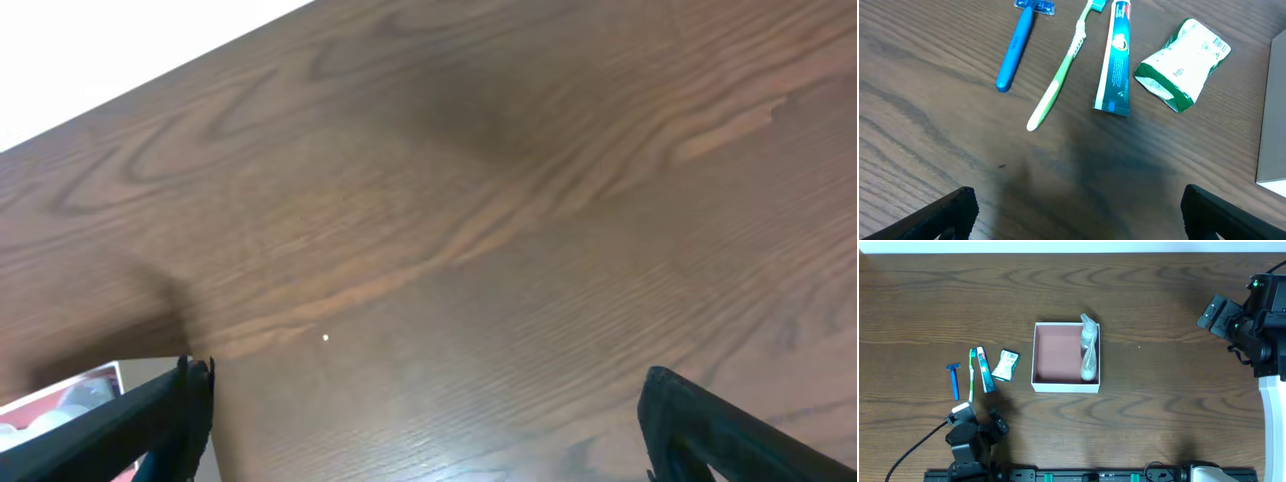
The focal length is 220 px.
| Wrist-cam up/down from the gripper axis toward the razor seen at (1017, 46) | up |
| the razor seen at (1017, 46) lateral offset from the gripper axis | left by 5.1 cm |
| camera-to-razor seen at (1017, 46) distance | 19.9 cm |
